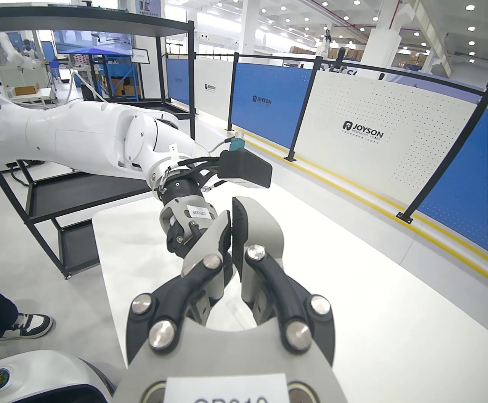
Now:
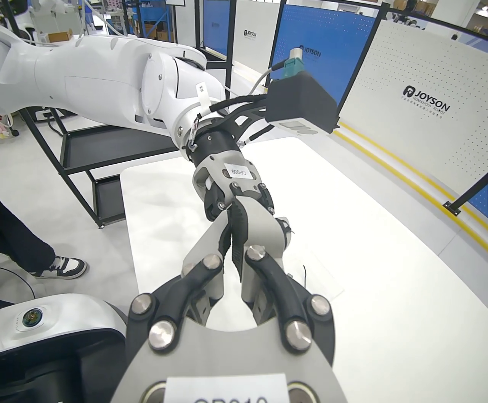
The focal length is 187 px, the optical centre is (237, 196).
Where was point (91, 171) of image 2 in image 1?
[57, 218]
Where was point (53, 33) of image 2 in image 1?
[20, 87]
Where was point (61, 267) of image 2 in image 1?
[25, 325]
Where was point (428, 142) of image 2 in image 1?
[371, 164]
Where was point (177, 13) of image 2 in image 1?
[142, 70]
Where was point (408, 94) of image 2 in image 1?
[347, 128]
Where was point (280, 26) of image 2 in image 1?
[236, 80]
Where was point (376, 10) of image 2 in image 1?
[312, 63]
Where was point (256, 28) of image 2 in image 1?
[215, 83]
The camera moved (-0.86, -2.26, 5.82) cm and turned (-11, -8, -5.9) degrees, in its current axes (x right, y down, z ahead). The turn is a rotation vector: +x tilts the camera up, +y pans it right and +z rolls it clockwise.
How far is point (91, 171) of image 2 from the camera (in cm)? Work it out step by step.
Same point in image 1: (57, 218)
Lens distortion: too large to triangulate
Depth: about 110.8 cm
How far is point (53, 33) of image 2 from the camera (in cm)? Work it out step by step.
Same point in image 1: (20, 87)
Lens distortion: too large to triangulate
Depth: about 137.4 cm
